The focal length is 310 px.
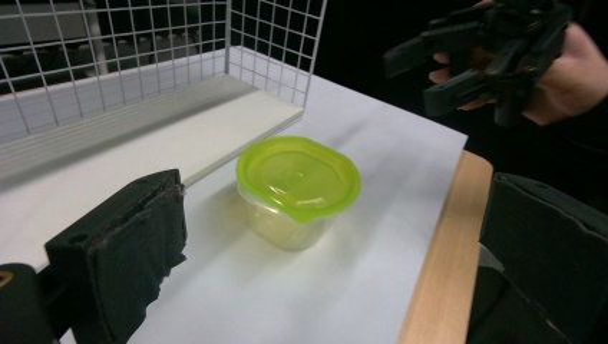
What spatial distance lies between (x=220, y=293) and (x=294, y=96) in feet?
1.056

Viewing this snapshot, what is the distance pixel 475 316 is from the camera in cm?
27.9

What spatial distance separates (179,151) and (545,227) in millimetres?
320

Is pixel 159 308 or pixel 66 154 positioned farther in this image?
pixel 66 154

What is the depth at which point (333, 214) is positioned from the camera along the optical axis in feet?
0.760

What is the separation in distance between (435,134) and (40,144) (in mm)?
514

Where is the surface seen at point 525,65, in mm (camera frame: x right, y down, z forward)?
(164, -78, 226)

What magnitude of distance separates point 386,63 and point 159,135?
0.826 ft

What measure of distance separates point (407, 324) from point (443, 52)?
24.5 centimetres

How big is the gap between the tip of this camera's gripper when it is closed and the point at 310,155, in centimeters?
18.0

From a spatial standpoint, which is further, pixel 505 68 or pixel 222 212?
pixel 222 212

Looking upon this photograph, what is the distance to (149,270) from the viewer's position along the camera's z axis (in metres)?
0.074

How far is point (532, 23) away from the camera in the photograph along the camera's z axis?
239 mm

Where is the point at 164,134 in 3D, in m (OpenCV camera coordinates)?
(-0.155, -0.042, 0.347)

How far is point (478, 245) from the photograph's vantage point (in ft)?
1.137

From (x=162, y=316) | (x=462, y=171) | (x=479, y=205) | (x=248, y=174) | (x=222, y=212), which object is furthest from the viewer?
(x=462, y=171)

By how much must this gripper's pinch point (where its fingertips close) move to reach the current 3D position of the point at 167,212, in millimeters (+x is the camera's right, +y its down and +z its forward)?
(-46, 4, -32)

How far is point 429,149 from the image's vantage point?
18.13 inches

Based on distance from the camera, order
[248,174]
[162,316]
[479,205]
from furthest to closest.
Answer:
[479,205], [248,174], [162,316]

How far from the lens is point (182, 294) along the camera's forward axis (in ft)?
0.726

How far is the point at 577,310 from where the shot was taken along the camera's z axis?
64 millimetres

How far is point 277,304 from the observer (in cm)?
23.0

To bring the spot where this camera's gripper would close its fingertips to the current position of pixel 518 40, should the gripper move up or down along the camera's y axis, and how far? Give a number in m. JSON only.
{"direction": "up", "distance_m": 0.108}

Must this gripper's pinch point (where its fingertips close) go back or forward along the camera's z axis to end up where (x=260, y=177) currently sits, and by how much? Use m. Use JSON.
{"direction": "forward", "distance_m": 0.142}

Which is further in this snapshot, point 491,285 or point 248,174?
point 491,285

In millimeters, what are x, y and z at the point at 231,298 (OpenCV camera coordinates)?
(-52, 93, 226)

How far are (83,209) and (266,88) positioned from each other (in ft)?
1.100
